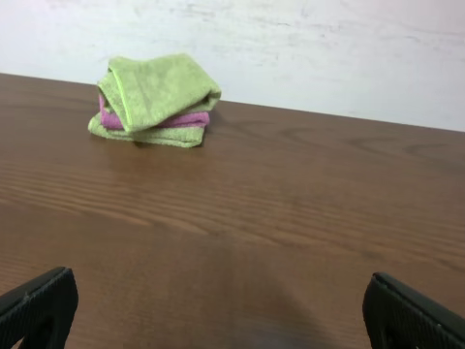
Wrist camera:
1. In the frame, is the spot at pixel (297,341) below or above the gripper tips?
In the frame, the spot at pixel (297,341) is below the gripper tips.
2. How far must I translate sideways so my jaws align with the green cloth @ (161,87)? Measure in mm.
Measured sideways from the fingers, the position of the green cloth @ (161,87) is 82 millimeters to the left.
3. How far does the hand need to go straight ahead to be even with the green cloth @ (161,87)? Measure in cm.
The approach-axis offset between the TCP and the green cloth @ (161,87) is 38.6 centimeters.
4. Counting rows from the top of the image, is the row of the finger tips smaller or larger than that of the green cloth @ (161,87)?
The row number is larger for the finger tips.
